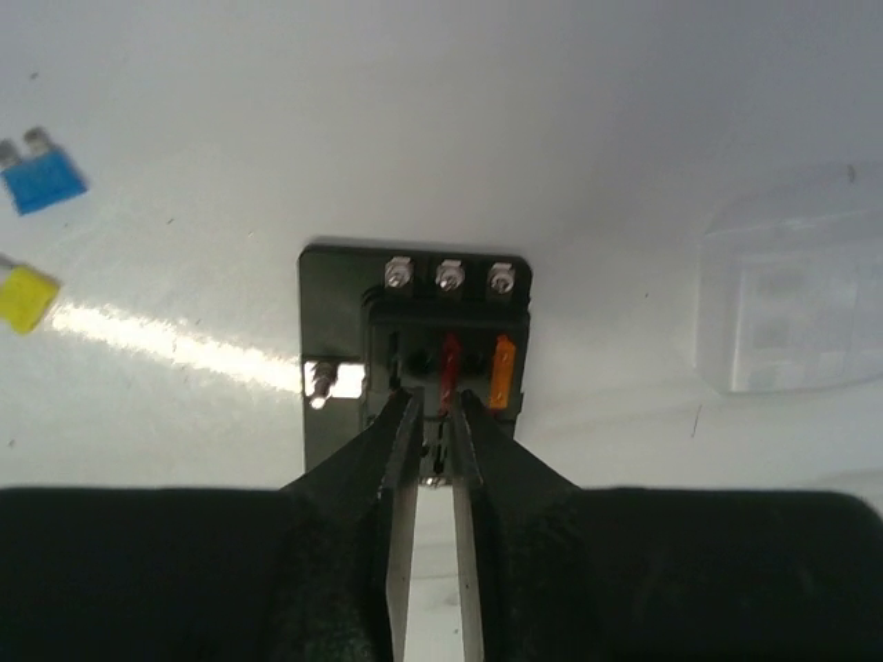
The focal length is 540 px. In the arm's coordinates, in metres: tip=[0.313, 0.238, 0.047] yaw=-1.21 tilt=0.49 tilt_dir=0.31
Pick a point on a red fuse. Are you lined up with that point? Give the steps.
Red fuse: pixel (450, 363)
Where the gripper would land: (425, 383)
Gap right in the image ~ 0.007 m
Gap up in the image ~ 0.007 m
Image right, in the arm's axes = (cos(yaw), sin(yaw)) = (cos(-1.21), sin(-1.21)) = (0.353, -0.936)
Image up, in the arm's axes = (-sin(yaw), cos(yaw)) = (0.936, 0.353)
Move = gap right * image right + gap up * image up = 0.007 * (0.353, -0.936) + 0.007 * (0.936, 0.353) = (0.009, -0.004) m
Goal = tip + move = (0.313, 0.238) + (0.009, -0.004) = (0.322, 0.234) m
Length of the move = sqrt(0.009**2 + (-0.004)**2) = 0.010 m
Lined up (within 0.02 m)? 0.010 < 0.02, so yes
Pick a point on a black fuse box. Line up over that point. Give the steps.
Black fuse box: pixel (338, 312)
Where the gripper would land: (425, 383)
Gap right in the image ~ -0.026 m
Gap up in the image ~ 0.016 m
Image right, in the arm's axes = (cos(yaw), sin(yaw)) = (cos(-1.21), sin(-1.21)) = (0.353, -0.936)
Image up, in the arm's axes = (-sin(yaw), cos(yaw)) = (0.936, 0.353)
Move = gap right * image right + gap up * image up = -0.026 * (0.353, -0.936) + 0.016 * (0.936, 0.353) = (0.006, 0.030) m
Goal = tip + move = (0.313, 0.238) + (0.006, 0.030) = (0.319, 0.268) m
Length of the move = sqrt(0.006**2 + 0.030**2) = 0.031 m
Lined up to begin with (within 0.02 m)? 0.031 >= 0.02, so no
